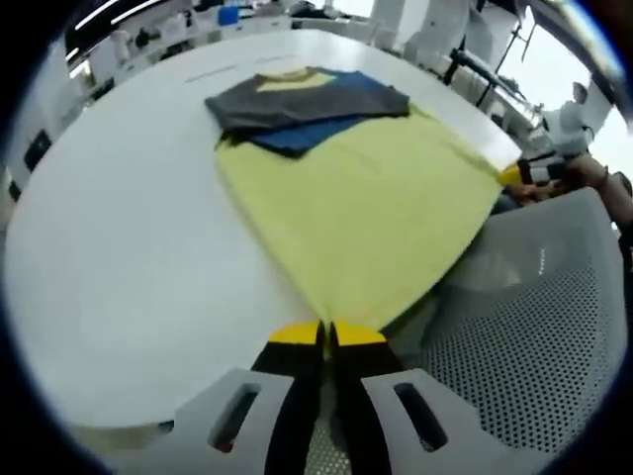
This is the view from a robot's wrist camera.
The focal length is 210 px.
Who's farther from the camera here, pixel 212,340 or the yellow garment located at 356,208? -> The yellow garment located at 356,208
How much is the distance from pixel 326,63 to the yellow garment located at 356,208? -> Approximately 44.5 centimetres
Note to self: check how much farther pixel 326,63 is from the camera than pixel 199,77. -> Approximately 6.8 centimetres
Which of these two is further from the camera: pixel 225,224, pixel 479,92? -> Pixel 479,92
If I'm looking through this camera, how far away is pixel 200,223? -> Approximately 16.1 centimetres
